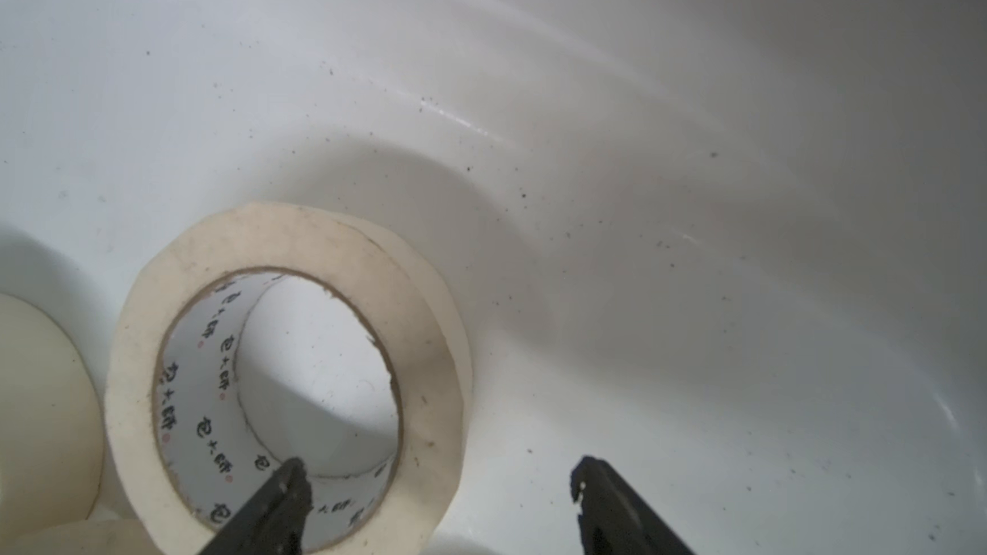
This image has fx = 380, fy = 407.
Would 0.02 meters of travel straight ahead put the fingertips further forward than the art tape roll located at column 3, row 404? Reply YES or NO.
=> NO
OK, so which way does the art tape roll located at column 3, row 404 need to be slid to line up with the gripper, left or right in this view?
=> right
